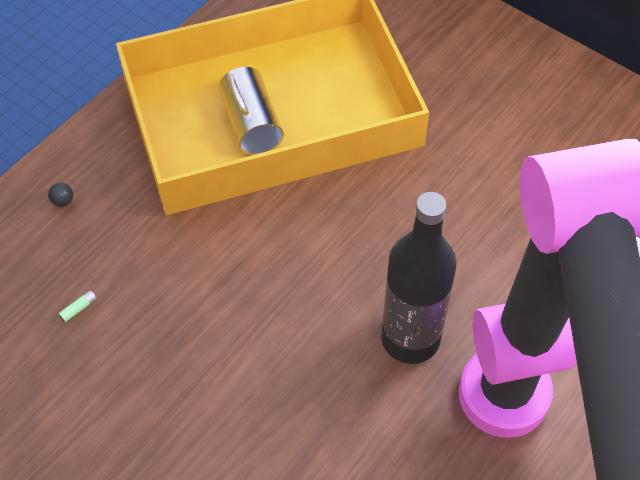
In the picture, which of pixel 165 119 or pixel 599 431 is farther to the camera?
pixel 165 119

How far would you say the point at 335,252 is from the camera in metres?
1.395

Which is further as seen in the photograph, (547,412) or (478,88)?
(478,88)

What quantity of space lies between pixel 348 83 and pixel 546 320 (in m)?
0.629

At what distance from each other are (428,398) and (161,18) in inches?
65.92

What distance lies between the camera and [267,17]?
154.2cm

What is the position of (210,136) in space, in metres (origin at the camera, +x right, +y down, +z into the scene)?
(-0.157, -0.148, 1.496)

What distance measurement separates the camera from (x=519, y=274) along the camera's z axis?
1.016 meters

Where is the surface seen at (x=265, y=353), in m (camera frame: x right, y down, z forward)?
(-0.069, 0.143, 1.315)

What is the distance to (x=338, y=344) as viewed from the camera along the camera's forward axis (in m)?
1.322

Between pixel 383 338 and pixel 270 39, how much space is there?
533 mm

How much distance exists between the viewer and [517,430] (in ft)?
4.046

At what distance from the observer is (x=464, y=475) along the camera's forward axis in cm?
123.0

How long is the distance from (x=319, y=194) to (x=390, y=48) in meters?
0.243

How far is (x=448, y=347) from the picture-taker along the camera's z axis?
1319 millimetres

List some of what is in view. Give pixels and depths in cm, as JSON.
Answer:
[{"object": "ball", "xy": [60, 194], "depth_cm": 140.9}, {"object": "battery", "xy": [77, 306], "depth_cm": 133.7}]

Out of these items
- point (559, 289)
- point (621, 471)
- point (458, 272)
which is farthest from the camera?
point (458, 272)

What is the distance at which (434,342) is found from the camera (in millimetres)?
1277
